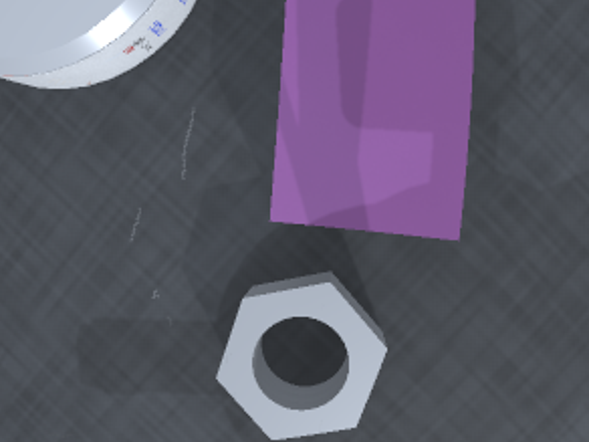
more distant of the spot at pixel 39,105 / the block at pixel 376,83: the spot at pixel 39,105
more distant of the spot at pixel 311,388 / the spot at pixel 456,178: the spot at pixel 311,388
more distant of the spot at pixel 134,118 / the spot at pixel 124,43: the spot at pixel 134,118
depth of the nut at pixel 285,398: 0.169 m
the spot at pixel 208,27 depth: 0.178 m
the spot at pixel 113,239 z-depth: 0.183 m
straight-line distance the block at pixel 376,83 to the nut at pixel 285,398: 0.084 m
